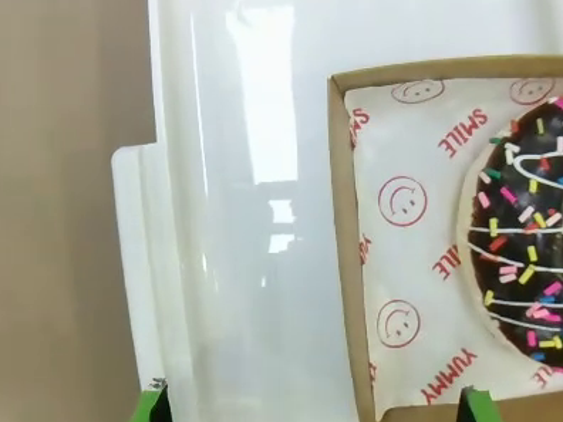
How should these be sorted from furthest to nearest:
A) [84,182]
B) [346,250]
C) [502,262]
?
[84,182], [346,250], [502,262]

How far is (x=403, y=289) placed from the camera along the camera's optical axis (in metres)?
0.18

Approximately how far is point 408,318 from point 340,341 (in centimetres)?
2.6

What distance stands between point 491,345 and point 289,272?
0.270 ft

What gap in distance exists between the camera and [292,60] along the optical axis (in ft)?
0.60

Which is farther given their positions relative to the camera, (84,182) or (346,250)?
(84,182)

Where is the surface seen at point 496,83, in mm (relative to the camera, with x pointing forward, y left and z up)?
(168, -75, 46)

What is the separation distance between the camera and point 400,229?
0.18 m

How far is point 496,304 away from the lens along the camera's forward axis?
0.491ft

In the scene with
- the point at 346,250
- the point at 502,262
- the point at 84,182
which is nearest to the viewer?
the point at 502,262

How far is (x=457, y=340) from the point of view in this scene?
0.592 feet

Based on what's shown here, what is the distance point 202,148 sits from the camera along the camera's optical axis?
0.588 ft

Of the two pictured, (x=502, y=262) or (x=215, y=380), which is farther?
(x=215, y=380)

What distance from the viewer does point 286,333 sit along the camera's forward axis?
183 millimetres

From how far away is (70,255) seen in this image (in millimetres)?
193

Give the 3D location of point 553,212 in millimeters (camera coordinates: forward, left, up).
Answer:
(140, -82, 1)

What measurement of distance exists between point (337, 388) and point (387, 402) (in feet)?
0.07

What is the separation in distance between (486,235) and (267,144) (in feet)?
0.27

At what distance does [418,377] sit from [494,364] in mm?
31

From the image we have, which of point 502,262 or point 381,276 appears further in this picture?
point 381,276

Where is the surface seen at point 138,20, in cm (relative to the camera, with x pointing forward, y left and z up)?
(19.0, 5.6, 7.6)

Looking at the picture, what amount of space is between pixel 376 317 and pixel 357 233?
0.103 feet

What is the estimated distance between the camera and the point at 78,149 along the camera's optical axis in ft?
0.63
